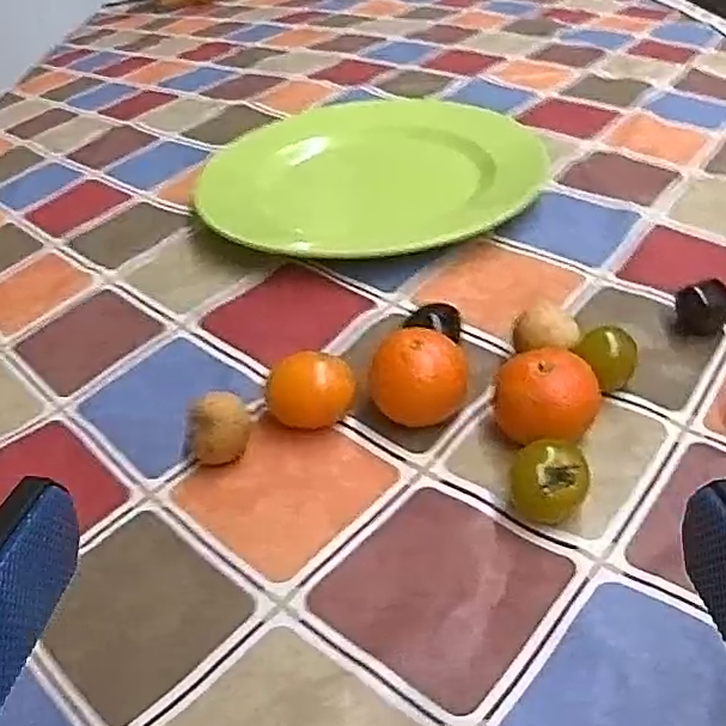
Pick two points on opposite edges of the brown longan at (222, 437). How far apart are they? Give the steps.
Real span ≈ 2.9 cm
Edges: (222, 391), (222, 467)
Apparent span = 467 − 391 = 76 px
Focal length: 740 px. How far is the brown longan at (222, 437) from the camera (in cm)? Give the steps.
Distance = focal length × real span ÷ apparent span = 740 × 2.9 ÷ 76 = 28.2 cm
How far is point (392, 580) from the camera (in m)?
0.227
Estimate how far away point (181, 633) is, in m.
0.214
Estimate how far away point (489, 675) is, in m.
0.194
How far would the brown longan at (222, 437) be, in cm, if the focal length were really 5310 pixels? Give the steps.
Distance = focal length × real span ÷ apparent span = 5310 × 2.9 ÷ 76 = 202.6 cm
